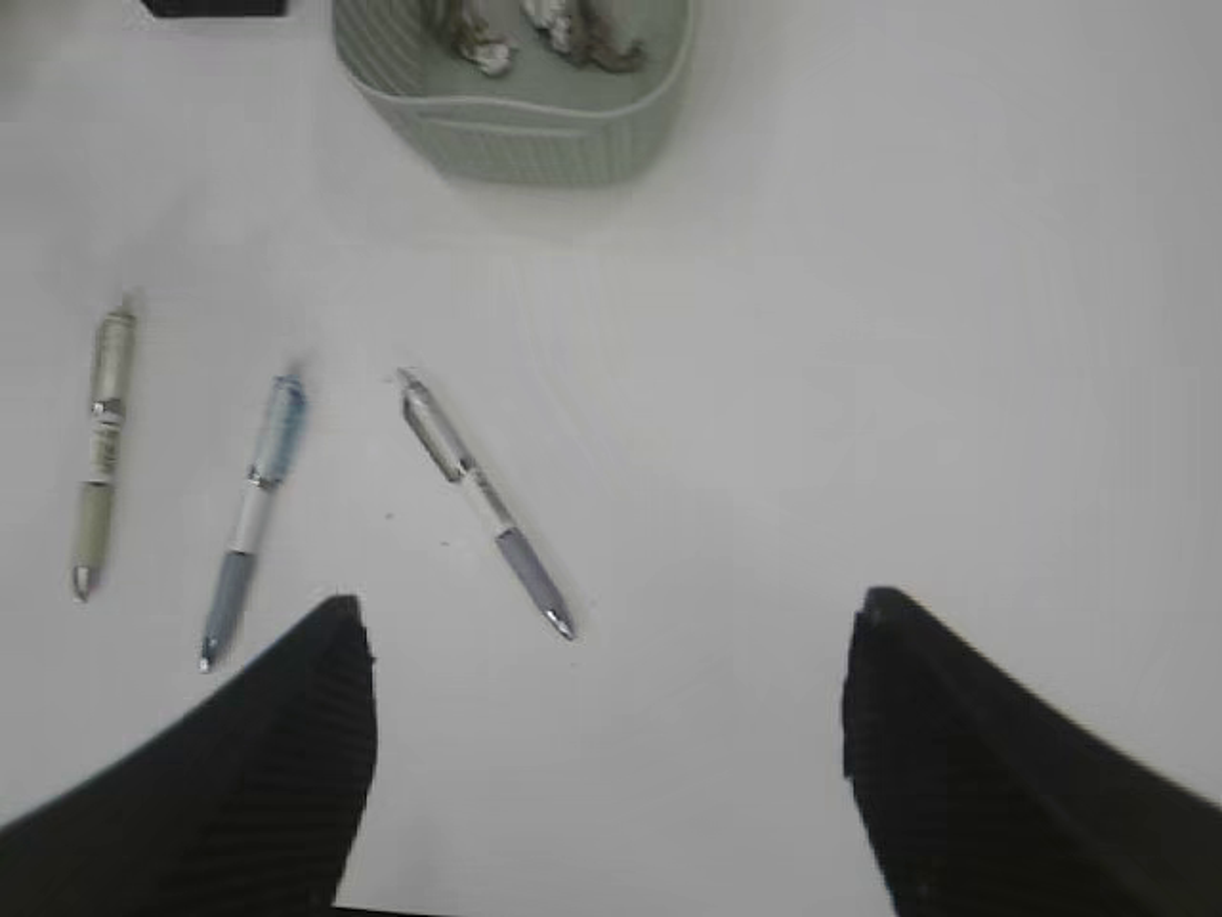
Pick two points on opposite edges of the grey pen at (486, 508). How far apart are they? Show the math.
True size: about 15.0 cm
Edges: (397, 374), (571, 636)
Size in pixels = sqrt((571 - 397)^2 + (636 - 374)^2) = 315 px
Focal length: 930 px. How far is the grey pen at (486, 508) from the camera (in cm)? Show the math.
Distance from the camera = focal length * true size / size in pixels = 930 * 15.0 / 315 = 44.3 cm
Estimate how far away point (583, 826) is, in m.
0.409
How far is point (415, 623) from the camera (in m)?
0.431
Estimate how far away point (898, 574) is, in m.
0.419
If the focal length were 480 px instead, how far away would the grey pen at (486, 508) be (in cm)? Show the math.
Distance from the camera = focal length * true size / size in pixels = 480 * 15.0 / 315 = 22.9 cm
